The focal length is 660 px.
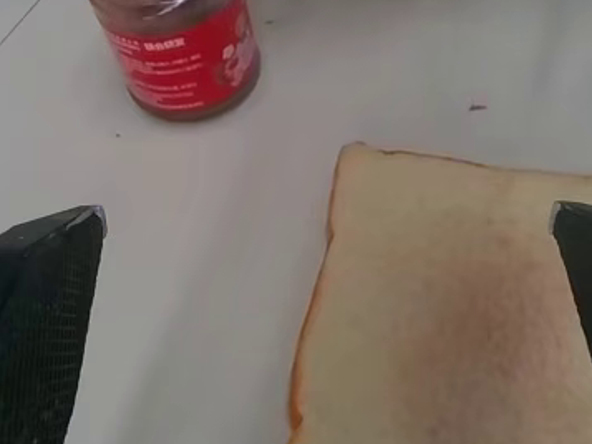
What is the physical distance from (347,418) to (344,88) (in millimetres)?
135

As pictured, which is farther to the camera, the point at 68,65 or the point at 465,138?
the point at 68,65

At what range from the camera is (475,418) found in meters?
0.181

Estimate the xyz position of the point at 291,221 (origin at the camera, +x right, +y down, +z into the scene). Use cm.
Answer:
(-0.2, 0.0, 23.4)

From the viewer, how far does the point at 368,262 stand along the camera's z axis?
8.22 inches

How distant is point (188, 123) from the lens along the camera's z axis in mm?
265

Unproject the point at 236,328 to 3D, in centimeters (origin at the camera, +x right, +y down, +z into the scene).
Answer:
(-1.9, 3.4, 21.4)

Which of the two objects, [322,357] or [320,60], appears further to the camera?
[320,60]

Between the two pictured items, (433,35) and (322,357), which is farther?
(433,35)

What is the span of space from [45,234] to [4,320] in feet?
0.060

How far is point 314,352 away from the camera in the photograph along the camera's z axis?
0.195m

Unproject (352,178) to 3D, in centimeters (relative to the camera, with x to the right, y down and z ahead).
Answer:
(1.9, -1.5, 22.7)

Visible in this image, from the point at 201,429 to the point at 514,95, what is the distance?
6.57 inches

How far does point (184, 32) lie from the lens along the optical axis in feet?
0.728

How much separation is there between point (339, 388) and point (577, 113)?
13.9 centimetres

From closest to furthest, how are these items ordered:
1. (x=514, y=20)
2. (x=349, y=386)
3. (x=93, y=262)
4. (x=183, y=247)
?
(x=93, y=262)
(x=349, y=386)
(x=183, y=247)
(x=514, y=20)

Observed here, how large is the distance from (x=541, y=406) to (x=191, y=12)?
162 millimetres

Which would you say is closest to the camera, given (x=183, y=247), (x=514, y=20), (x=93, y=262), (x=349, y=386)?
(x=93, y=262)

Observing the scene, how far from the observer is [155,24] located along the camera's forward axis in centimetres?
21.8

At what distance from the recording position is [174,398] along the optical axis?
0.205 m

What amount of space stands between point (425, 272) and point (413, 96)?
84mm

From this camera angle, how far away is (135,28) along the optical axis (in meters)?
0.220

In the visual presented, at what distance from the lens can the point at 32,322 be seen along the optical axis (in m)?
0.073
